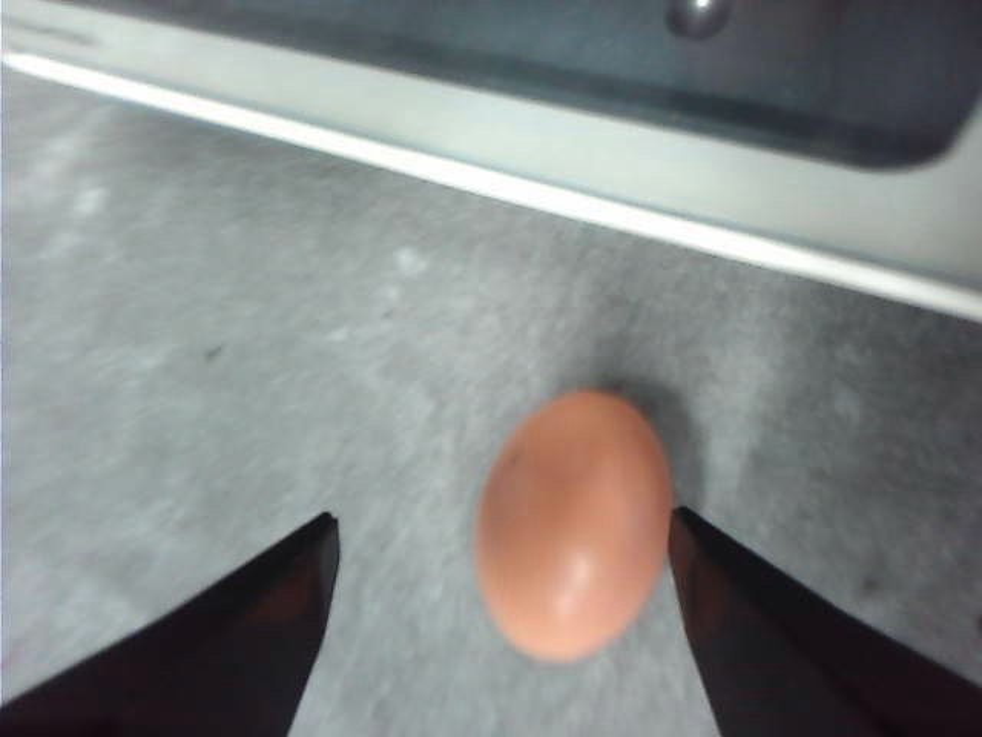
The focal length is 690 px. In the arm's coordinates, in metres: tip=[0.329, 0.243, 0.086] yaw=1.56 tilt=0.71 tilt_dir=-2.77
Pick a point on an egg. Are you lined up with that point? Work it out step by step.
Egg: at (574, 507)
Going straight down, the gripper lands at: (539, 537)
Offset right in the image ≈ 0.007 m
Offset up in the image ≈ 0.006 m
Image right, in the arm's axes = (cos(yaw), sin(yaw)) = (cos(1.56), sin(1.56)) = (0.011, 1.000)
Image up, in the arm's axes = (-sin(yaw), cos(yaw)) = (-1.000, 0.011)
Move = offset right × image right + offset up × image up = 0.007 × (0.011, 1.000) + 0.006 × (-1.000, 0.011) = (-0.006, 0.007) m
Goal = tip + move = (0.329, 0.243) + (-0.006, 0.007) = (0.323, 0.250) m
Length of the move = √((-0.006)² + 0.007²) = 0.009 m
Lined up (within 0.02 m)? 0.009 < 0.02, so yes
